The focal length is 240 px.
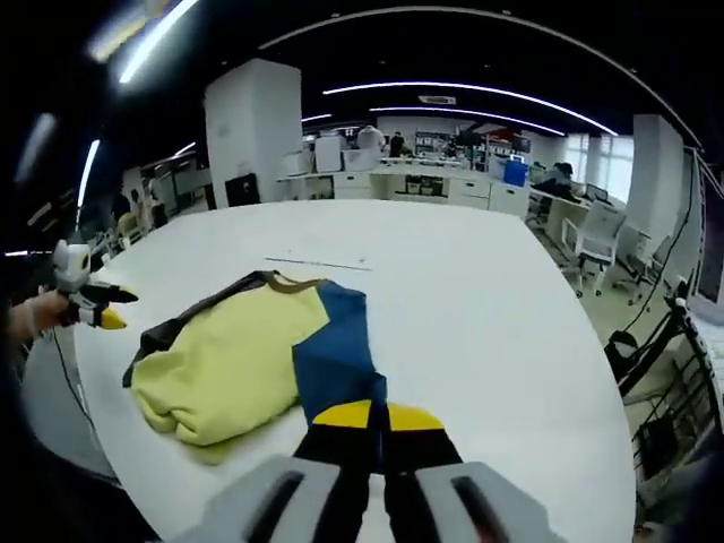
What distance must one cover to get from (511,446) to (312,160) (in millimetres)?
2824

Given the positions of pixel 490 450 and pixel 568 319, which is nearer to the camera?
pixel 490 450

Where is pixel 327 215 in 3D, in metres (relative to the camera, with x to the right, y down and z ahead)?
(-0.172, -0.277, 0.841)

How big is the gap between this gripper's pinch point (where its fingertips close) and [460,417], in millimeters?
141

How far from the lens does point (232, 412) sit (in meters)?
0.199

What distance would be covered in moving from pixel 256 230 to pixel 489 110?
6.312 m

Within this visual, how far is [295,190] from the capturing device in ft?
9.054

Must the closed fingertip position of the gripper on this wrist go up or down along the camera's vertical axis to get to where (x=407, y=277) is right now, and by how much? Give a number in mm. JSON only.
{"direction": "up", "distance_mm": 79}

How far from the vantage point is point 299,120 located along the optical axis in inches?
106.08

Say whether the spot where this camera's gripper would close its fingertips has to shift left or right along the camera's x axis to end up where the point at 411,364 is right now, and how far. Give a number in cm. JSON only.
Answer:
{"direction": "right", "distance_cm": 3.4}

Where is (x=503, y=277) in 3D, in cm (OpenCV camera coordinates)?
(26.8, -2.6, 44.0)

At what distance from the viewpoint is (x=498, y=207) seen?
192.2cm

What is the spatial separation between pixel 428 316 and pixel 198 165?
3967 mm

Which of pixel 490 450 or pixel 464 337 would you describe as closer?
pixel 490 450

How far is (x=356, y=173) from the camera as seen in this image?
6.969 feet

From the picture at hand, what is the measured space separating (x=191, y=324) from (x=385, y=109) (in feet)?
21.683

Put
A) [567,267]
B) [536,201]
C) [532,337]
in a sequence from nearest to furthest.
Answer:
[532,337]
[567,267]
[536,201]

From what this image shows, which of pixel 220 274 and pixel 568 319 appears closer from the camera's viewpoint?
pixel 568 319

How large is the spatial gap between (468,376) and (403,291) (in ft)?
0.639

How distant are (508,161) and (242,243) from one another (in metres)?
2.401

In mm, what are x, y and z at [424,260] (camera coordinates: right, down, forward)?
(110, -64, 507)

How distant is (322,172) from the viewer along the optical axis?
226.6 centimetres

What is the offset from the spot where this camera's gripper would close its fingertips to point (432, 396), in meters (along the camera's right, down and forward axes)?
(0.053, 0.062, 0.112)

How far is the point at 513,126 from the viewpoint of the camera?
4296 mm

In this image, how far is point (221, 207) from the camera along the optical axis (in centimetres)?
266.2

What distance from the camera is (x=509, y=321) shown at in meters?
0.331

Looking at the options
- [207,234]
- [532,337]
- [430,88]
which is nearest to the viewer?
[532,337]
